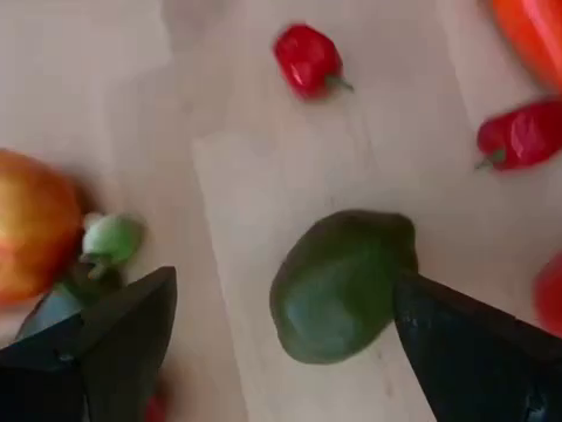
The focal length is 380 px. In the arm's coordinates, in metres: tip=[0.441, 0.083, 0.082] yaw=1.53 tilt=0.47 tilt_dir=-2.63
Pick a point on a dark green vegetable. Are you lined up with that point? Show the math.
Dark green vegetable: pixel (342, 285)
Going straight down, the gripper lands at: (309, 266)
Gap right in the picture ~ 0.013 m
Gap up in the picture ~ -0.007 m
Picture right, in the arm's axes = (cos(yaw), sin(yaw)) = (cos(1.53), sin(1.53)) = (0.041, 0.999)
Picture up, in the arm's axes = (-sin(yaw), cos(yaw)) = (-0.999, 0.041)
Move = gap right * picture right + gap up * picture up = 0.013 * (0.041, 0.999) + (-0.007) * (-0.999, 0.041) = (0.008, 0.013) m
New position = tip + move = (0.441, 0.083) + (0.008, 0.013) = (0.449, 0.096) m
Length of the move = sqrt(0.008**2 + 0.013**2) = 0.015 m
Lined up (within 0.02 m)? 0.015 < 0.02, so yes
